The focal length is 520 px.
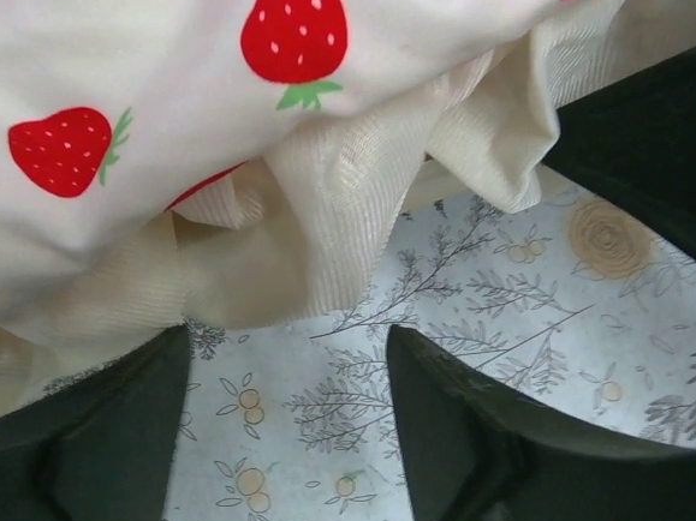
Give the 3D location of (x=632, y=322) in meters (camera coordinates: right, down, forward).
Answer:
(0.137, 0.030, 0.263)

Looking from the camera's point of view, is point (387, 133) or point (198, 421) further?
point (198, 421)

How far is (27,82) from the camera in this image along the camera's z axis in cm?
8.0

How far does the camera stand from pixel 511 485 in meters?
0.068

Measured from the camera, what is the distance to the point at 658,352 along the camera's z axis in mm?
260

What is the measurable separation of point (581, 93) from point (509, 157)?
28mm

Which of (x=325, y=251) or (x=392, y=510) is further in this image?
(x=392, y=510)

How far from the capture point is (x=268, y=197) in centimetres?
9.7

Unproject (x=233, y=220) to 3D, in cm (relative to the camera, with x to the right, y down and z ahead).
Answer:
(-2.2, -0.8, 9.8)

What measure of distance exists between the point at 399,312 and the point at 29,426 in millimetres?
197

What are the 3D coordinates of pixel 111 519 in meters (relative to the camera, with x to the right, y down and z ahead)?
(-0.041, 0.045, 0.084)

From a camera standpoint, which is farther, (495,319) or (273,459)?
(495,319)

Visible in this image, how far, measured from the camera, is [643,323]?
263 millimetres

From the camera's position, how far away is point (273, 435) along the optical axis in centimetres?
23.4

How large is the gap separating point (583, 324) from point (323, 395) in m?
0.130

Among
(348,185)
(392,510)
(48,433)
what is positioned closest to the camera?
(48,433)

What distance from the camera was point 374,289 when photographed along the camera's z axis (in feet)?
0.842

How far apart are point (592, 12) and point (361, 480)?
0.643 feet

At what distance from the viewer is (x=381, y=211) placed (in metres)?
0.104

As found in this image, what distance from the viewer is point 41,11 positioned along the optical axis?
0.083 metres

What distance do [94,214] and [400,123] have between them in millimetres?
58

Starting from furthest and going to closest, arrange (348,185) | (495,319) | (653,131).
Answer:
(495,319) > (653,131) > (348,185)

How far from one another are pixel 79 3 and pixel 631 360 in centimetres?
26.6
